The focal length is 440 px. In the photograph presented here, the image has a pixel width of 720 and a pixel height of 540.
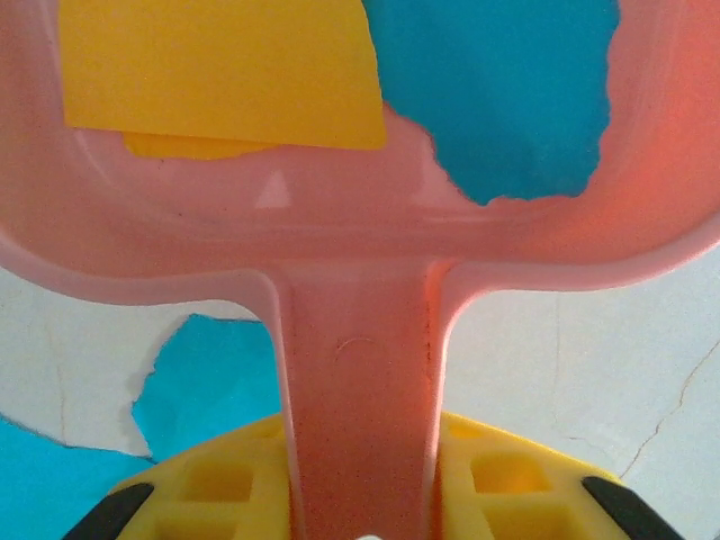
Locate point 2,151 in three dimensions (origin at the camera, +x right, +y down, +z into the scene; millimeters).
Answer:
(-60, -20, 73)

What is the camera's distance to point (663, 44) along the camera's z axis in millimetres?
85

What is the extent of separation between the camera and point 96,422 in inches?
4.98

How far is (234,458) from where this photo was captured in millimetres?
73

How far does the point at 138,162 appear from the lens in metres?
0.095

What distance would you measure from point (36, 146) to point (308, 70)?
53mm

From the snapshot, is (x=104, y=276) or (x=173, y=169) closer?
(x=104, y=276)

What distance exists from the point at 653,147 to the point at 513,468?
65 mm

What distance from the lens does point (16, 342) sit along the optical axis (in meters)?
0.115

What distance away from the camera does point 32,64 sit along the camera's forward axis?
0.275ft

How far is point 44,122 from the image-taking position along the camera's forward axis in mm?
85

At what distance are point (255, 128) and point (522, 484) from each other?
8.4cm

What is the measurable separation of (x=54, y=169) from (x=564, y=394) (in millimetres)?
154

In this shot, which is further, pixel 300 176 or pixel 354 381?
pixel 300 176

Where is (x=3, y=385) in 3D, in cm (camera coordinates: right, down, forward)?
(-9.7, 3.1, 11.9)

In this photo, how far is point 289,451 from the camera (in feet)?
0.225

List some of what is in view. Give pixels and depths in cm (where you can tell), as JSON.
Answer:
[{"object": "pink dustpan", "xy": [360, 260]}, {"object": "yellow scrap", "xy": [225, 68], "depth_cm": 8.9}, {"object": "blue scrap", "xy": [506, 90], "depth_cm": 9.4}]
